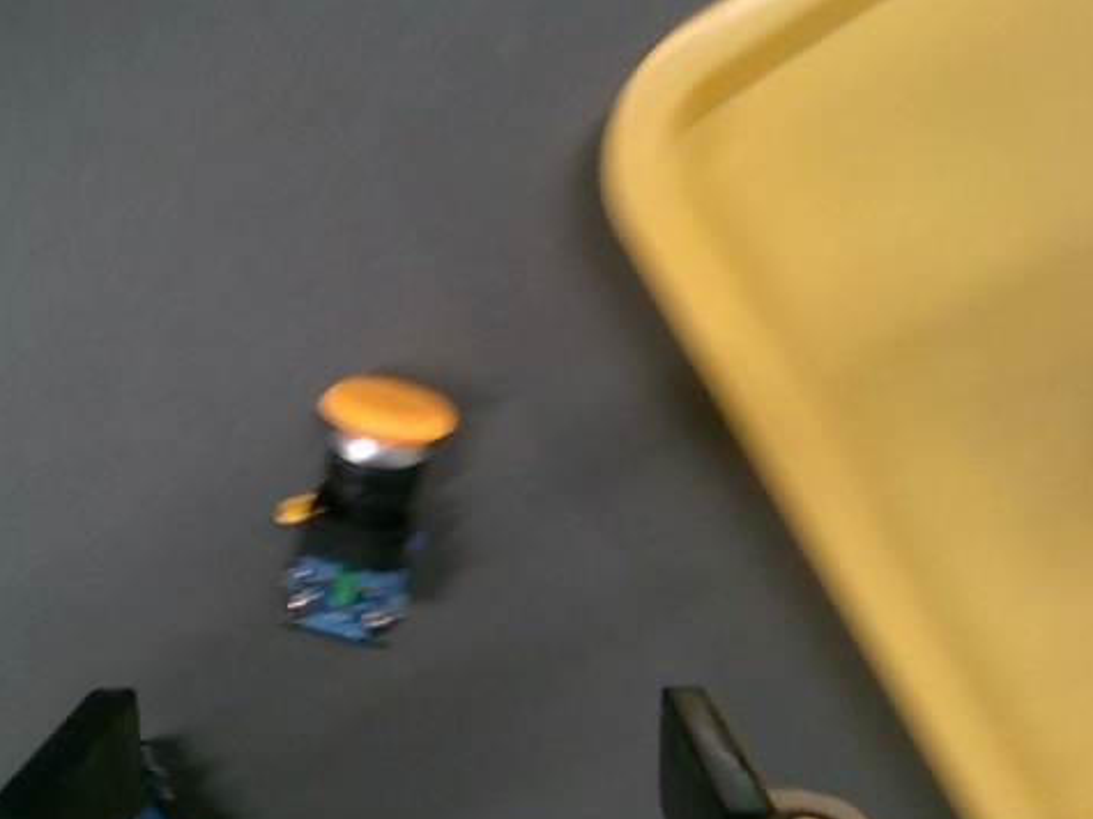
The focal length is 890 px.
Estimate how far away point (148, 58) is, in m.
0.263
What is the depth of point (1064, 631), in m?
0.294
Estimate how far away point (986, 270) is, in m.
0.266
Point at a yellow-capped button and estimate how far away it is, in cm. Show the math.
Position in the image: (385, 408)
Endpoints: (323, 394), (455, 425)
Span in the image = √((455 − 323)² + (425 − 394)²) = 136 px
Physical span ≈ 4.0 cm
Distance from the camera = focal length × physical span / span in the image = 890 × 4.0 / 136 = 26.2 cm
